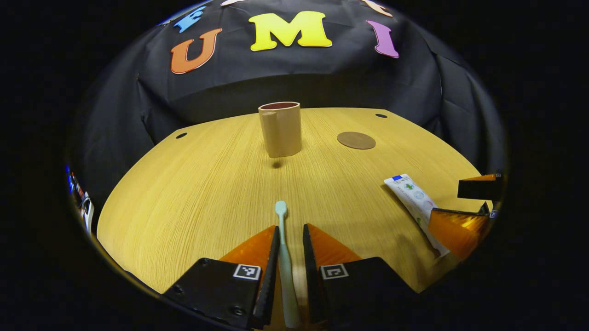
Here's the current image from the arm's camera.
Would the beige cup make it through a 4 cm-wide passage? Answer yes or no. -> No.
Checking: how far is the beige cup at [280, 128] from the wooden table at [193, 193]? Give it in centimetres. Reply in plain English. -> The wooden table lies at a distance from the beige cup of about 17.7 cm.
